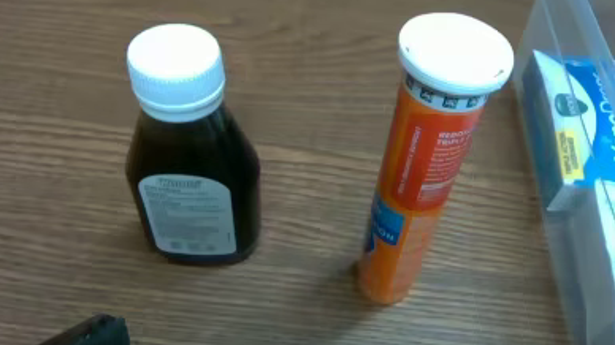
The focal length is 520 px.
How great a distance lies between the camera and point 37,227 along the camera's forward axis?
0.257 meters

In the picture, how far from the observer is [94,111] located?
1.017 ft

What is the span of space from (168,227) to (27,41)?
0.661 ft

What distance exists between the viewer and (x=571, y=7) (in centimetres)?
24.5

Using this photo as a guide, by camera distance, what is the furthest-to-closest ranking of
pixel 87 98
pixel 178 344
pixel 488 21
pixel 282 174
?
1. pixel 488 21
2. pixel 87 98
3. pixel 282 174
4. pixel 178 344

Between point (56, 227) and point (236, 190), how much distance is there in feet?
0.344

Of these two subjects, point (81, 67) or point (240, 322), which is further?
point (81, 67)

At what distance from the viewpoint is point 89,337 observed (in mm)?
89

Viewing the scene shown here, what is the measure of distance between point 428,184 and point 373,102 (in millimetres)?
166

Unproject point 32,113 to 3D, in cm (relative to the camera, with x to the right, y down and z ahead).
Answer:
(-15.2, -3.3, 30.7)

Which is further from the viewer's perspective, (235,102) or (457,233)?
(235,102)

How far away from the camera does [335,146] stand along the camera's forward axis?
0.300 meters

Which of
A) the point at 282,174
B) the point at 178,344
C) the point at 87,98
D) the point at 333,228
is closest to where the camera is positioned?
the point at 178,344

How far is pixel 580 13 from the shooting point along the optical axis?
228mm

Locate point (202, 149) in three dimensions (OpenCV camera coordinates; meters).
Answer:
(-0.037, -0.008, 0.190)

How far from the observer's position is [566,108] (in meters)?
0.264

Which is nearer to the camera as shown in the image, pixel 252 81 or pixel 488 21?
pixel 252 81

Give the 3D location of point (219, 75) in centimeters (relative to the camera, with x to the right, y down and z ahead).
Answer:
(-2.9, -3.3, 17.8)

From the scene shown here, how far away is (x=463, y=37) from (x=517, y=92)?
218 mm

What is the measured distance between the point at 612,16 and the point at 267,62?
0.234 metres

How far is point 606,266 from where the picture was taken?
0.207 meters

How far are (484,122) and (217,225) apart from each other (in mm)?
187

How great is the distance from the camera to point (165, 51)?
17.3cm
